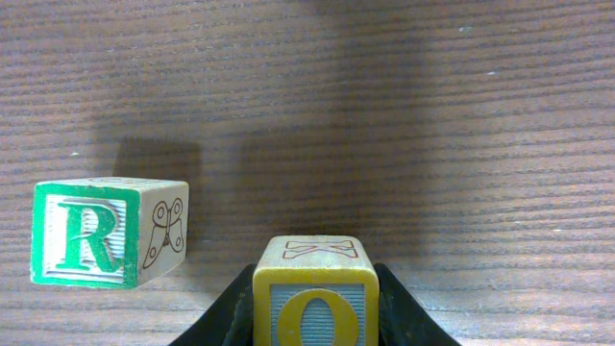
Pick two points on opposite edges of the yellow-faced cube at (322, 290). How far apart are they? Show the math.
Real span ≈ 3.0 cm
Endpoints: (254, 290), (378, 290)
Span in pixels = 378 − 254 = 124 px
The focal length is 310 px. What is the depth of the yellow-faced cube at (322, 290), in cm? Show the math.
Distance from the camera = focal length × real span / span in pixels = 310 × 3.0 / 124 = 7.5 cm
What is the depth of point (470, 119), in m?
0.107
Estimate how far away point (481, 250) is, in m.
0.108
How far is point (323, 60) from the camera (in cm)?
10.8
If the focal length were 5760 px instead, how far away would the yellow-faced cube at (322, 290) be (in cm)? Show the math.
Distance from the camera = focal length × real span / span in pixels = 5760 × 3.0 / 124 = 139.4 cm
